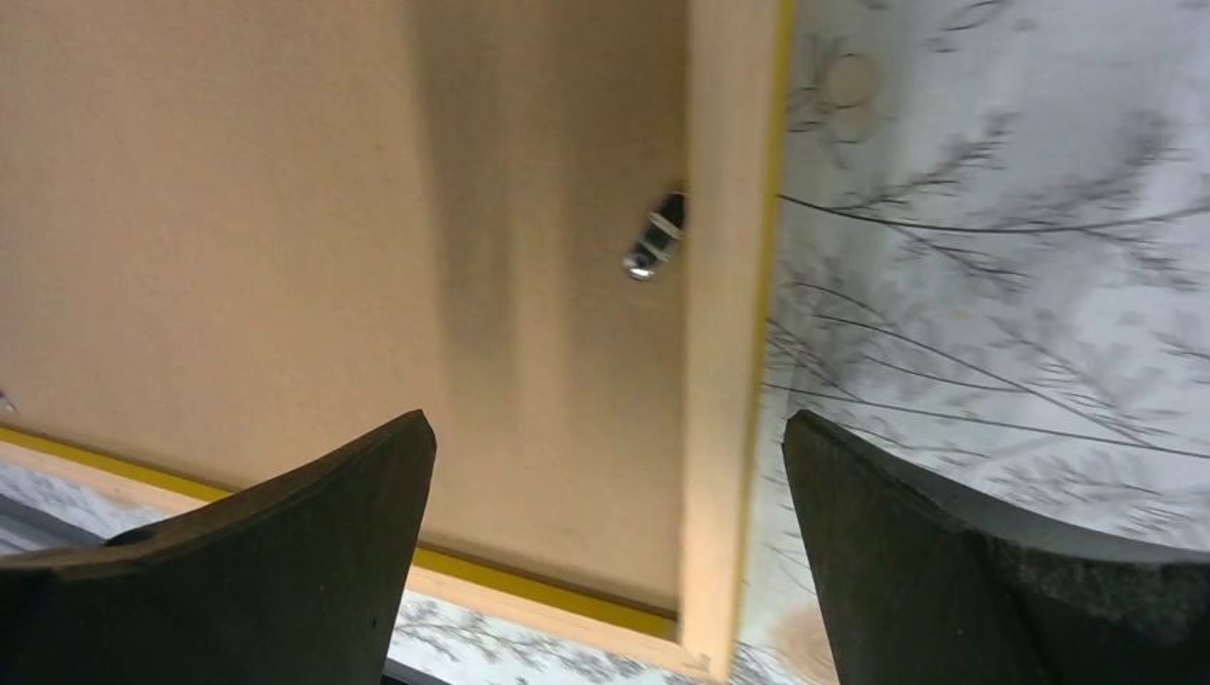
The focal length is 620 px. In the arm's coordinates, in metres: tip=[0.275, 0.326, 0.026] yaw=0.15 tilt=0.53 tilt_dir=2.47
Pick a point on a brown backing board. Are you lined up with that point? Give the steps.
Brown backing board: at (330, 189)
Where the gripper would land: (631, 390)
Gap right in the image ≈ -0.088 m
Gap up in the image ≈ 0.046 m
Image right, in the arm's axes = (cos(yaw), sin(yaw)) = (cos(0.15), sin(0.15)) = (0.989, 0.149)
Image up, in the arm's axes = (-sin(yaw), cos(yaw)) = (-0.149, 0.989)
Move = gap right × image right + gap up × image up = -0.088 × (0.989, 0.149) + 0.046 × (-0.149, 0.989) = (-0.094, 0.032) m
Target = tip + move = (0.275, 0.326) + (-0.094, 0.032) = (0.181, 0.358) m
Length of the move = √((-0.094)² + 0.032²) = 0.099 m
Lined up (within 0.02 m)? 0.099 ≥ 0.02, so no
